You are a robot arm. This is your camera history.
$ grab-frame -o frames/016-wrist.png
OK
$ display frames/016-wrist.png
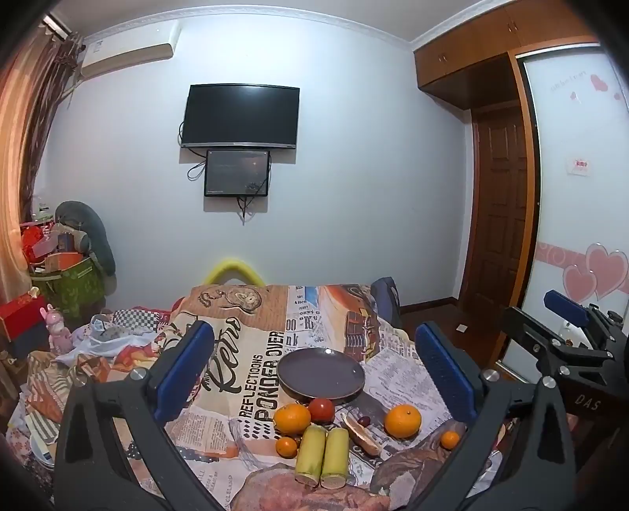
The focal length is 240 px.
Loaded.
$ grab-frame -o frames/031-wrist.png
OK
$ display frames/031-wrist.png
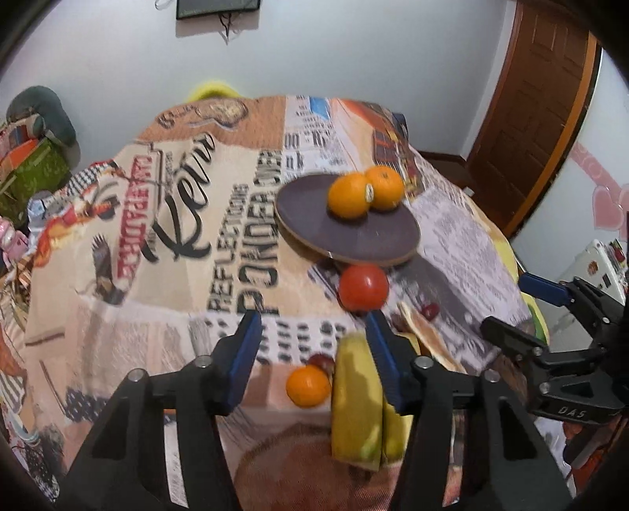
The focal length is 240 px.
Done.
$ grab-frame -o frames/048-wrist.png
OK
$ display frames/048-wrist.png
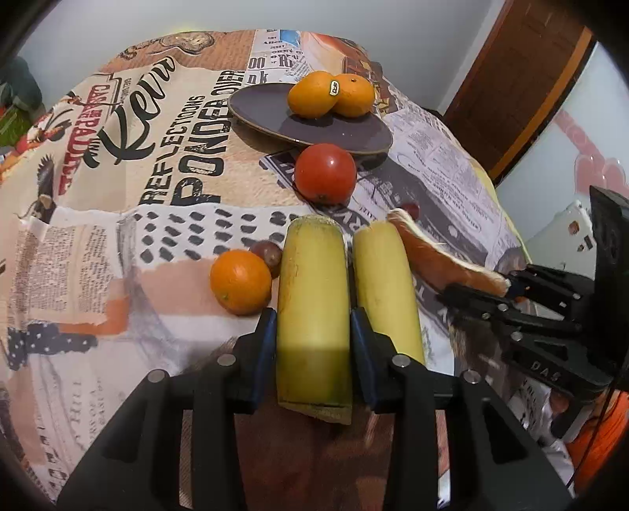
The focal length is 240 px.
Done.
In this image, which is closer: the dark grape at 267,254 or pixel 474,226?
the dark grape at 267,254
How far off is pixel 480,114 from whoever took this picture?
1.4 meters
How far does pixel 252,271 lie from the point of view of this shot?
0.1 meters
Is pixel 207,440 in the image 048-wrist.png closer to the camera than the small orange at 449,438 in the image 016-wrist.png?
yes
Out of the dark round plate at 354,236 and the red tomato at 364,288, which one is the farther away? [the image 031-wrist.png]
the dark round plate
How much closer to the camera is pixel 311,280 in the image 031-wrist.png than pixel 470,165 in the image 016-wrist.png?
1.7 meters
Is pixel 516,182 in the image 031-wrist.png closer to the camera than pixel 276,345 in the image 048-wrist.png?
no
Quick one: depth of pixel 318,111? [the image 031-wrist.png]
0.5 meters
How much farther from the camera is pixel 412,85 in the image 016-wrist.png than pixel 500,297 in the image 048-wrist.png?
1.5 meters
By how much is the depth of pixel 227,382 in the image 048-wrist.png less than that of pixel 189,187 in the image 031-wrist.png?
0.2 meters
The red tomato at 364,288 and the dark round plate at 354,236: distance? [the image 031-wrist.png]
0.1 meters
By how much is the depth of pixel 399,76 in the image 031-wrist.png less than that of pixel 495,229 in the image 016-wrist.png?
0.5 meters
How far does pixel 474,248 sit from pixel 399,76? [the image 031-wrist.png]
1.4 meters
